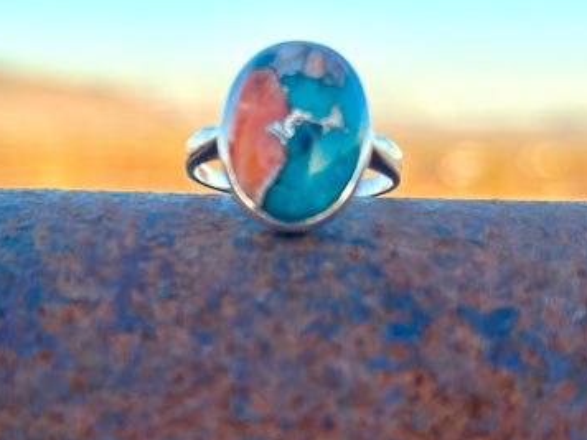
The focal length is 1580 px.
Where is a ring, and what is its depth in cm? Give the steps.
Pixel: (294, 139)
Opposite edges: (187, 147), (394, 142)
Size in the image = sqrt((394 - 187)^2 + (147 - 142)^2) = 207 px
Physical size ≈ 2.0 cm
Distance from the camera = focal length * physical size / size in the image = 1580 * 2.0 / 207 = 15.3 cm
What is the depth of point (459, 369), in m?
0.14
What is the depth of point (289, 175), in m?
0.15
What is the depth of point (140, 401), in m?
0.14
